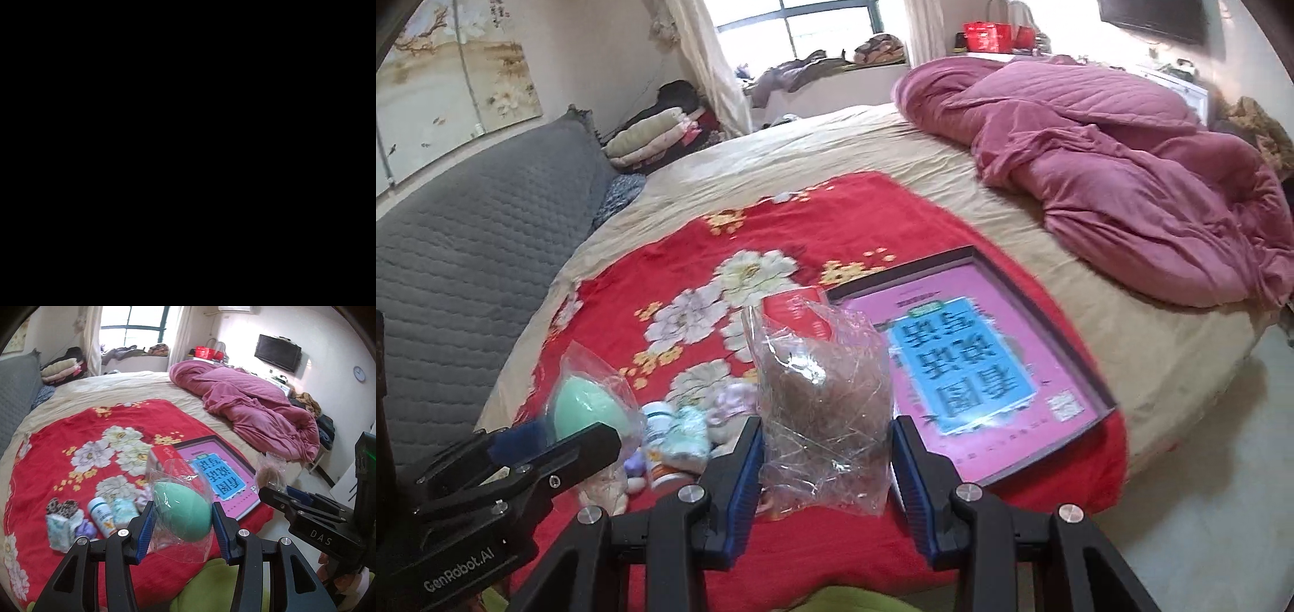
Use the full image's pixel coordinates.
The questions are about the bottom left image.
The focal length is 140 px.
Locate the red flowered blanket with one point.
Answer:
(59,437)

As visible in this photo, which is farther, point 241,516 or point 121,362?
point 121,362

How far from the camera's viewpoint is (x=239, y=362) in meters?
2.060

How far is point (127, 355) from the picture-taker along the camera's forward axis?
1.964m

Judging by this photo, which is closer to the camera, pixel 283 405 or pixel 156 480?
pixel 156 480

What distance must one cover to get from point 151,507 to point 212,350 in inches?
128.04

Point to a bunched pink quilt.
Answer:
[254,409]

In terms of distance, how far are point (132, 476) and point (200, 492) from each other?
308 mm

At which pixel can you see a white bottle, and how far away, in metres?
(101, 516), 0.246 metres

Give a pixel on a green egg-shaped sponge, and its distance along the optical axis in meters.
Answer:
(182, 513), 0.097 meters

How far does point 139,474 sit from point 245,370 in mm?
2687

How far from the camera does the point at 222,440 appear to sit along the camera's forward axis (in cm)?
53.4

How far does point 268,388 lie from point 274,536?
3.385 ft

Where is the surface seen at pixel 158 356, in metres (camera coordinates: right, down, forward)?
(-0.564, -2.296, 2.330)

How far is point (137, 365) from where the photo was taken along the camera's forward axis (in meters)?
2.237

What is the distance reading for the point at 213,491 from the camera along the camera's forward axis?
39.7 cm

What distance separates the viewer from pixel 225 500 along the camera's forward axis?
1.249 feet

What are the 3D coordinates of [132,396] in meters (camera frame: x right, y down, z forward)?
(-0.343, -0.457, 0.818)

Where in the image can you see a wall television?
(277,355)

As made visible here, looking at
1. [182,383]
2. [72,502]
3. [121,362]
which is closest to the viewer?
[72,502]

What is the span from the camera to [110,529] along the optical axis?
23.5 centimetres

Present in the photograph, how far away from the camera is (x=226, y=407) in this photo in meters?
0.688
